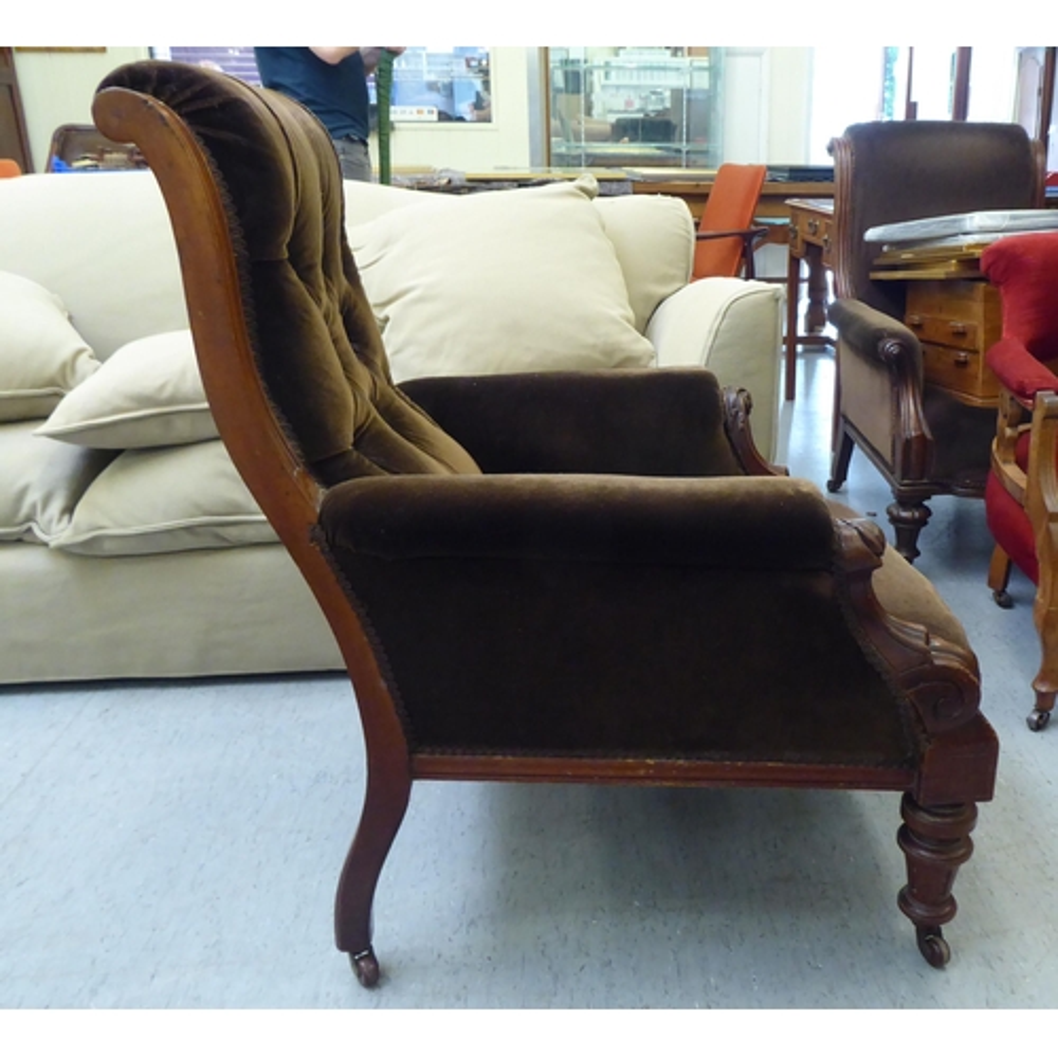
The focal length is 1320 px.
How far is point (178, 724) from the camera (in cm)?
196.0
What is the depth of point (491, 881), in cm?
162.5
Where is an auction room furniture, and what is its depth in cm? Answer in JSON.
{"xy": [544, 538], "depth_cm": 130.8}
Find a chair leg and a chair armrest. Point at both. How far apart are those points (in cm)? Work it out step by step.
Chair leg: at (369, 870), depth ≈ 146.5 cm
Chair armrest: at (587, 420), depth ≈ 183.3 cm
Gap across the image ≈ 58.8 cm
Depth gap = 183.3 − 146.5 = 36.8 cm
Straight-line distance = √(gap across the image² + depth gap²) = √(58.8² + 36.8²) = 69.4 cm
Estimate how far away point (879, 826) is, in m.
1.70
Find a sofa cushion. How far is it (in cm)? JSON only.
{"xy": [498, 284], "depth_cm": 211.3}
